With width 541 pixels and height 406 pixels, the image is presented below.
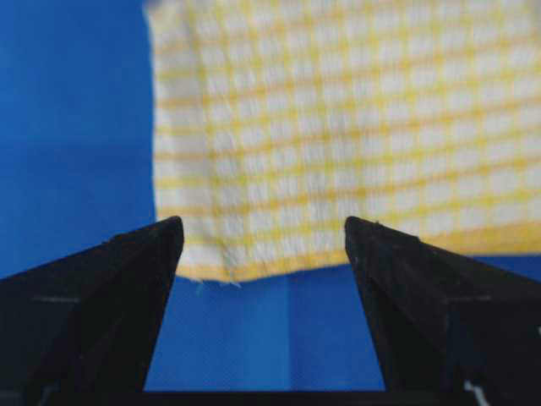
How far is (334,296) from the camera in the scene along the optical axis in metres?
0.239

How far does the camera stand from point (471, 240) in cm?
23.0

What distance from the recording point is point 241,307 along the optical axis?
0.796 ft

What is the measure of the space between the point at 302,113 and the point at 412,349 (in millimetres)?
152

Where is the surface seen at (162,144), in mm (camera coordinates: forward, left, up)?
(261, 50, 32)

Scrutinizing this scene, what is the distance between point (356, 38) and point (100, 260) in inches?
7.41

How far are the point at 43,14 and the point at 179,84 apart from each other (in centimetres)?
9.2

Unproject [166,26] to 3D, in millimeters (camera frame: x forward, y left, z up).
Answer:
(274, 50, 92)

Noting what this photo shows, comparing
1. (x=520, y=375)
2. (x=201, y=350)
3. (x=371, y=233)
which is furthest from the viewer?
(x=201, y=350)

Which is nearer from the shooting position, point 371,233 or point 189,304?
point 371,233

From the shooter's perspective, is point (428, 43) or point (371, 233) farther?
point (428, 43)

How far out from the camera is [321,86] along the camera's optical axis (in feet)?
0.832

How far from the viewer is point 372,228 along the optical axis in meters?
0.137

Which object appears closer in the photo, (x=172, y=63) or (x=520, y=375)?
(x=520, y=375)

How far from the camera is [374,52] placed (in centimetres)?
25.6

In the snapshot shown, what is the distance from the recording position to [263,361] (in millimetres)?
236

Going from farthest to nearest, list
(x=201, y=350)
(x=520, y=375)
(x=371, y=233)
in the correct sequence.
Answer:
(x=201, y=350)
(x=371, y=233)
(x=520, y=375)

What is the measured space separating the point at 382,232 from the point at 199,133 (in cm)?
14.4

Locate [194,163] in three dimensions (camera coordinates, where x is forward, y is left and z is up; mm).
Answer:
(256, 34, 22)

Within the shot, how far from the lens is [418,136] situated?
24.2 cm

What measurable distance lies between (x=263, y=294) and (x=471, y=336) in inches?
6.51

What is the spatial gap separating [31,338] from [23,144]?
0.222m

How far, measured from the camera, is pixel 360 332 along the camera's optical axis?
234 millimetres
